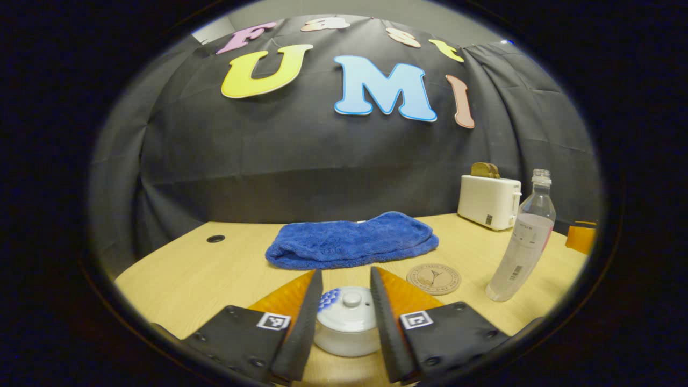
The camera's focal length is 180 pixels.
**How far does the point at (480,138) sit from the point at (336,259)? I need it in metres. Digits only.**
0.804

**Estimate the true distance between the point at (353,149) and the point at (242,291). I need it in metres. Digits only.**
0.503

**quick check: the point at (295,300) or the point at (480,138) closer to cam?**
point at (295,300)

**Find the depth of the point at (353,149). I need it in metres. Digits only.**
0.518

